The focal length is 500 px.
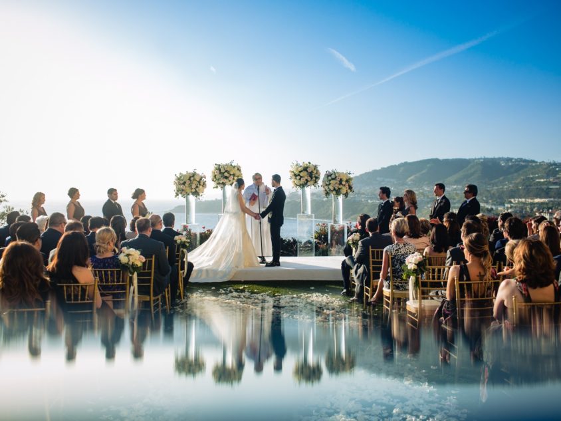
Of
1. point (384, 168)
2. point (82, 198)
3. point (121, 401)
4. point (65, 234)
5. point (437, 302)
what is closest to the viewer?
point (121, 401)

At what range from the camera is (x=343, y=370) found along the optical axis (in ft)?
13.6

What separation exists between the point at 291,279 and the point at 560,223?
4581 millimetres

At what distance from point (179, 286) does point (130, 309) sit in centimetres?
186

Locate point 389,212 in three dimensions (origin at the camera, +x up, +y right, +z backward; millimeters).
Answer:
(-38, 2020, -9242)

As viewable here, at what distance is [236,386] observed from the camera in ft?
12.6

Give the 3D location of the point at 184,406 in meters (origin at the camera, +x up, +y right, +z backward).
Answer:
(-1.37, -0.67, -3.45)

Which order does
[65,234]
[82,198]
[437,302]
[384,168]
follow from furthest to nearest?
[384,168]
[82,198]
[437,302]
[65,234]

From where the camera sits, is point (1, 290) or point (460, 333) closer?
point (1, 290)

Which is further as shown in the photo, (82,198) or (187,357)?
(82,198)

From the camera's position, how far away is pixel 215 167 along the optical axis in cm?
1049

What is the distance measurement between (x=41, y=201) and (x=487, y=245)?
7330 mm

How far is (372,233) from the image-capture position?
669 centimetres

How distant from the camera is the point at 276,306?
6816 millimetres

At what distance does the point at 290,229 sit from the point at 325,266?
2225 millimetres

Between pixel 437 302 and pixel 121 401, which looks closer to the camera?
pixel 121 401

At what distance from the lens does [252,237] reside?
1073 centimetres

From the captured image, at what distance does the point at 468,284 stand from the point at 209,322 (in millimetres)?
2987

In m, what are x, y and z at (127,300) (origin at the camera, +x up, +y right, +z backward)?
(-0.91, -1.54, -4.96)

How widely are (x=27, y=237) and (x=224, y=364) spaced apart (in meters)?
2.21

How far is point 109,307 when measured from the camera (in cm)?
478

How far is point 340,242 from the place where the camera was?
11.7 meters

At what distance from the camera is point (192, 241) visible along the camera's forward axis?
10582 mm
